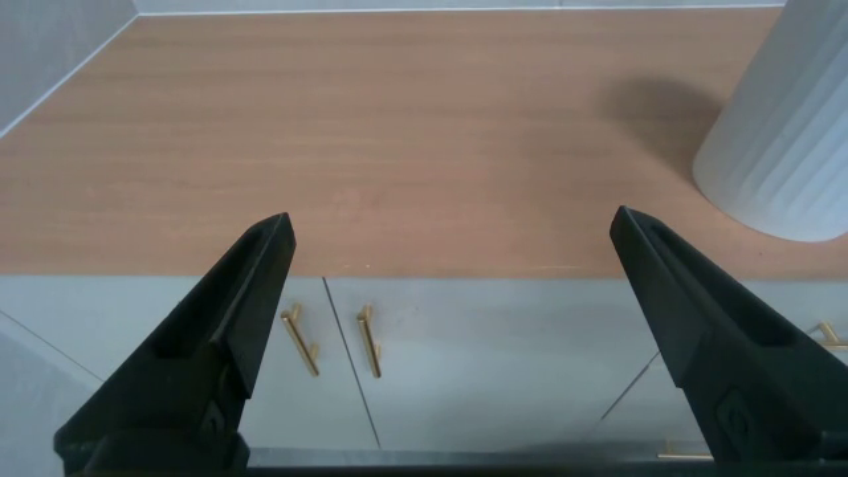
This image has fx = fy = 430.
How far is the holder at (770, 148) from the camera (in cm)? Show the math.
Physical size ≈ 18.8 cm
Endpoints: (770, 32), (770, 233)
Apparent size = 233 − 32 = 201 px
Depth = focal length × physical size / apparent size = 430 × 18.8 / 201 = 40.2 cm
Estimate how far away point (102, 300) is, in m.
0.46
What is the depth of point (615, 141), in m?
0.54
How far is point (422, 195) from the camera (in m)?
0.47
